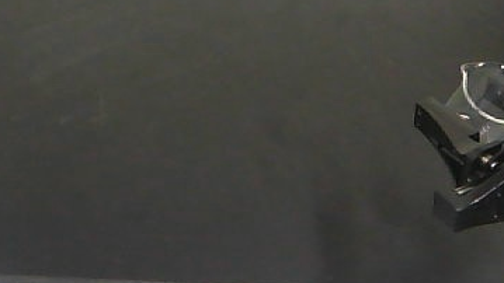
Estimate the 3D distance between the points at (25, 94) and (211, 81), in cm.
18.8
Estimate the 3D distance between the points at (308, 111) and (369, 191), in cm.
10.4
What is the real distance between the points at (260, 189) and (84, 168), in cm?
16.2
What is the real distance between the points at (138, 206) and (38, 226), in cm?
8.8
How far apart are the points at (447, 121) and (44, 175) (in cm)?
35.4
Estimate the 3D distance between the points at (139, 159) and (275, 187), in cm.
12.9
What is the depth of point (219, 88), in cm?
70.7
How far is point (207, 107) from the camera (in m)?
0.70
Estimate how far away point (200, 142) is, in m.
0.67
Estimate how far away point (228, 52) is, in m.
0.74
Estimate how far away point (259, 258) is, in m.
0.58
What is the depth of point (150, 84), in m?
0.71
